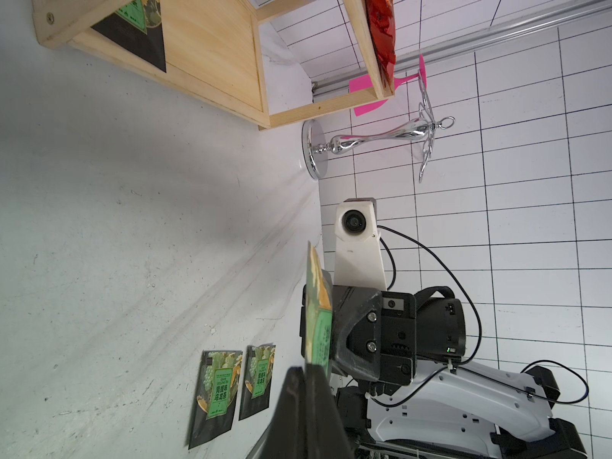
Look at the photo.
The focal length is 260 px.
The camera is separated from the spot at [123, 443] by 21.5cm.
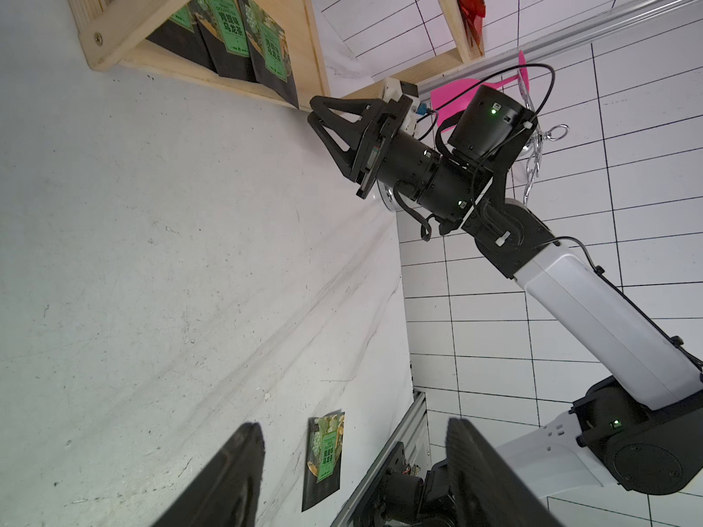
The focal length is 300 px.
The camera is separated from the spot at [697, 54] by 53.8cm.
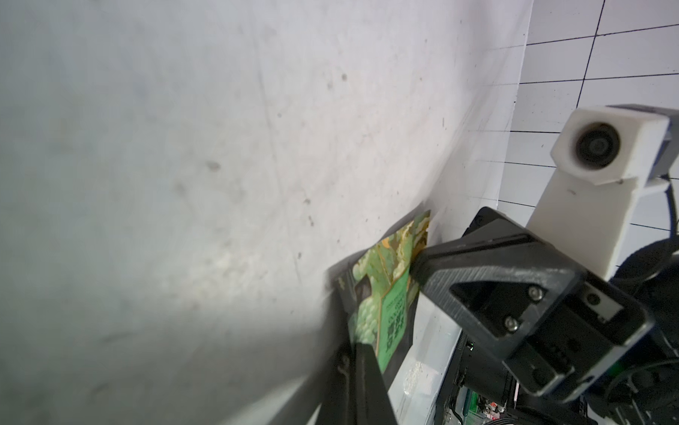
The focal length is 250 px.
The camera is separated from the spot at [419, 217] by 12.7cm.
